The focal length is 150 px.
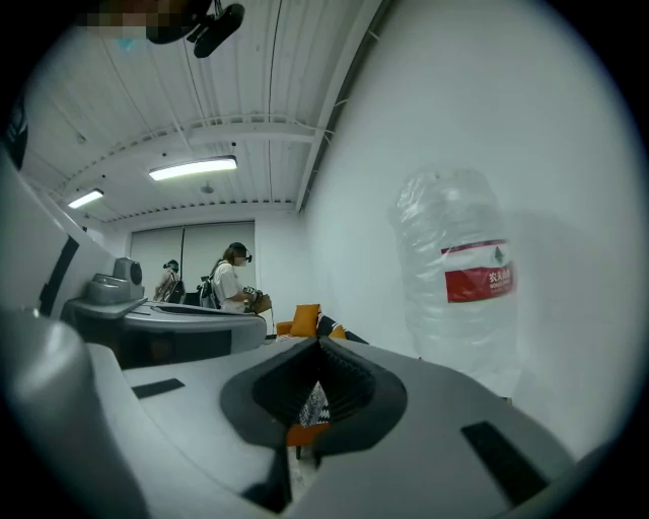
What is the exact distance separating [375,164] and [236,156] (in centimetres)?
198.1

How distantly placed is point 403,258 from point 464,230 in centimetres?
15.6

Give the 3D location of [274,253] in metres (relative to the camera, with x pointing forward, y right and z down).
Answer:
(2.974, -0.965, -0.175)

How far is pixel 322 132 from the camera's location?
1.384m

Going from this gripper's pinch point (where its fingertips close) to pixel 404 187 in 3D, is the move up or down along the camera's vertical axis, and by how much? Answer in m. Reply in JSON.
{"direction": "up", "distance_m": 0.230}

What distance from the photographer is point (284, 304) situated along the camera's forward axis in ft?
9.354

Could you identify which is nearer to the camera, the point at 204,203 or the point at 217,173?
the point at 217,173

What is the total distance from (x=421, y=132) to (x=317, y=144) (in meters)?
1.435

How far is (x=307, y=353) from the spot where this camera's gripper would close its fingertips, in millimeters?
15

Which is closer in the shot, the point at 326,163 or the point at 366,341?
the point at 366,341

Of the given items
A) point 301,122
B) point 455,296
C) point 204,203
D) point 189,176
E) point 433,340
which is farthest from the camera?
point 204,203

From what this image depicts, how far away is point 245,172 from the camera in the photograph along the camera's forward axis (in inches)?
83.45

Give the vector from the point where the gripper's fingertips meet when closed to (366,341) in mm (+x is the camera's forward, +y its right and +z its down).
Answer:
(933, 327, 522)

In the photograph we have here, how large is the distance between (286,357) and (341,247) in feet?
4.564

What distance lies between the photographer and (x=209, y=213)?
2.795 m

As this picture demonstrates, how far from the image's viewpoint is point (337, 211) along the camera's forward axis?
4.906 feet

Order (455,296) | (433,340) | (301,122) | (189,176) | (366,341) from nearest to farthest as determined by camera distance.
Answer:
(455,296), (433,340), (366,341), (301,122), (189,176)

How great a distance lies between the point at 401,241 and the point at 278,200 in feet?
10.757

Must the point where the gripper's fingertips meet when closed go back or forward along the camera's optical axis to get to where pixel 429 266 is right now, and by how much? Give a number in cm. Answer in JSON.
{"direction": "forward", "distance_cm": 15.8}

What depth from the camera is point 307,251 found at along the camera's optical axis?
298.4 cm

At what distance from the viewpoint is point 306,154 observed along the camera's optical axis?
1.947m

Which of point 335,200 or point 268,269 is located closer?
point 335,200

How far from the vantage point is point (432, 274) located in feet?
0.847

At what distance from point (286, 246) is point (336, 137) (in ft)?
6.997

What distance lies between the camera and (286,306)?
285.1cm

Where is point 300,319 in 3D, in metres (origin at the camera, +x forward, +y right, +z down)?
(2.086, -0.314, 0.804)

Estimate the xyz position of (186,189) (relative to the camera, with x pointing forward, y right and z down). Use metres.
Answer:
(2.100, -2.491, -1.345)
